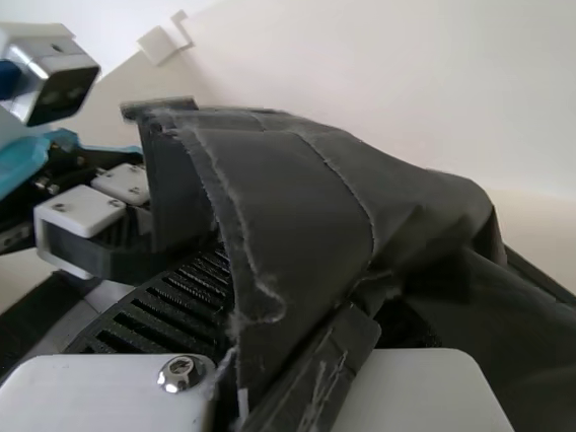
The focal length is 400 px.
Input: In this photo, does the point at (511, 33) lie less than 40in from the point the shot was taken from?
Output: yep
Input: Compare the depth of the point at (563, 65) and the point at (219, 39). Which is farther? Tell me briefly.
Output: The point at (219, 39) is farther.
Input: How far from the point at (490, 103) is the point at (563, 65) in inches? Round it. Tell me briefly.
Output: About 4in, straight-line.
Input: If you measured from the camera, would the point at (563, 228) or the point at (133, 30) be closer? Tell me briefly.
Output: The point at (563, 228) is the nearer one.
